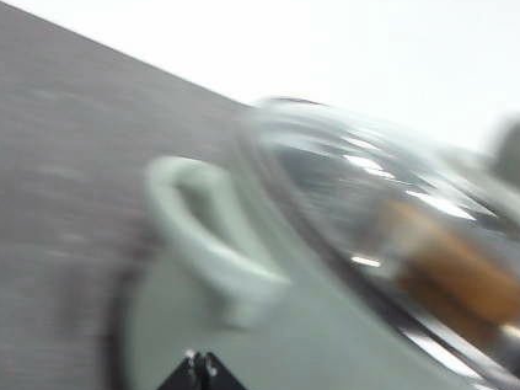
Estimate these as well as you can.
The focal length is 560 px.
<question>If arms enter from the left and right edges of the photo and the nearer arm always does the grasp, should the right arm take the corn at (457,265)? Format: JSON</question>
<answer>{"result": "yes"}</answer>
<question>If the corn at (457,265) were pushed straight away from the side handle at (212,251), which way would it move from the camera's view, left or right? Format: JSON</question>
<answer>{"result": "right"}</answer>
